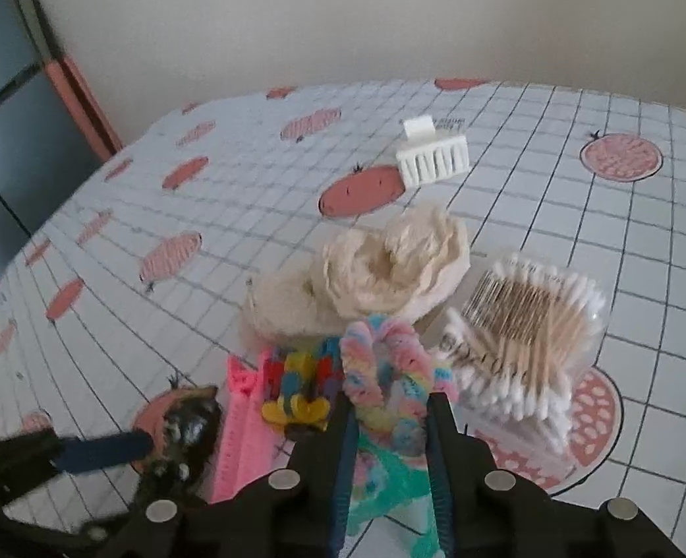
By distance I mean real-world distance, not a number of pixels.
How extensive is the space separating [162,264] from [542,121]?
13.84 inches

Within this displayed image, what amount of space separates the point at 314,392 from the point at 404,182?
6.90 inches

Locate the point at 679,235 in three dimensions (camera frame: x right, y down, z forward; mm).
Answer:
(193, -26, 174)

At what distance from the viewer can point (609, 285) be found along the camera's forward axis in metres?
0.17

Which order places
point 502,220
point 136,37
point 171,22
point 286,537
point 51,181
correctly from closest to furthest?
point 286,537
point 502,220
point 171,22
point 136,37
point 51,181

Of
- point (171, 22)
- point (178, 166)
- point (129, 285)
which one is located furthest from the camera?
point (171, 22)

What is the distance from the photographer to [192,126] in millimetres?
632

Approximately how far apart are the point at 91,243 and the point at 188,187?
16.6 centimetres

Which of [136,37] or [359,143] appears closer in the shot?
[359,143]

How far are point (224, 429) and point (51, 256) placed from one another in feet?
1.76

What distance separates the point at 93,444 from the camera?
0.560 ft

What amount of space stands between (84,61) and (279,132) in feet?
3.49

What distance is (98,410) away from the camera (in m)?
0.24

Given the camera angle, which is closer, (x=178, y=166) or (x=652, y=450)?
(x=652, y=450)

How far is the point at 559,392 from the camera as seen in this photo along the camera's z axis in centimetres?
13.0

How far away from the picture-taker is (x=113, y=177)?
2.067 feet

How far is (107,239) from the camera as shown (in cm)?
43.9

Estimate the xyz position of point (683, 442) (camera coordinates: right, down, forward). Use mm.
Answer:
(136, 68, 110)

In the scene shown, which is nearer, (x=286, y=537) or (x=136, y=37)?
(x=286, y=537)

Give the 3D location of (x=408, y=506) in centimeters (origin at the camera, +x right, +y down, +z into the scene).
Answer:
(2.4, 9.1, 14.1)

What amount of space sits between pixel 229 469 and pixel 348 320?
0.08 m

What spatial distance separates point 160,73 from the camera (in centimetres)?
80.5

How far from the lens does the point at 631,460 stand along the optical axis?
118 millimetres
